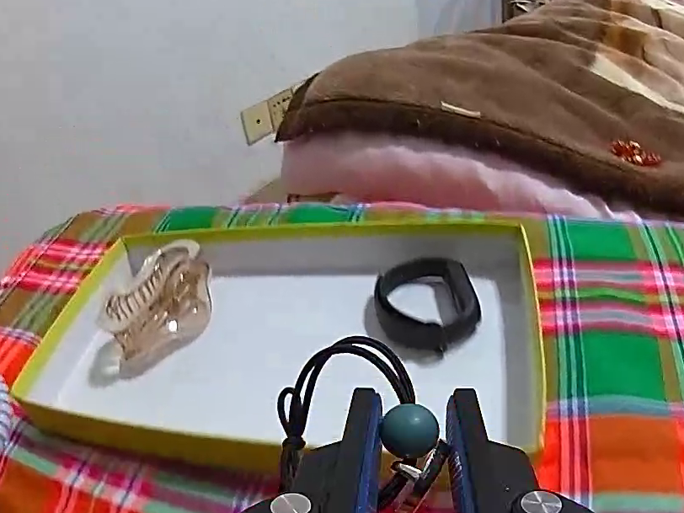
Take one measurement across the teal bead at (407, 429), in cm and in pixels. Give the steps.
Physical size ~ 1.3 cm
Opposite edges: (389, 411), (429, 451)
Size in pixels = sqrt((429 - 389)**2 + (451 - 411)**2) = 57 px
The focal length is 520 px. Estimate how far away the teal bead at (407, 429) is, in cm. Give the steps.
Depth = focal length * physical size / size in pixels = 520 * 1.3 / 57 = 11.9 cm
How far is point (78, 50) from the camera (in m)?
0.761
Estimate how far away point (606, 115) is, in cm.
52.3
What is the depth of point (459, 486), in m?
0.089
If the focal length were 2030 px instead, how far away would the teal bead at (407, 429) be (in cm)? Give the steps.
Depth = focal length * physical size / size in pixels = 2030 * 1.3 / 57 = 46.3 cm
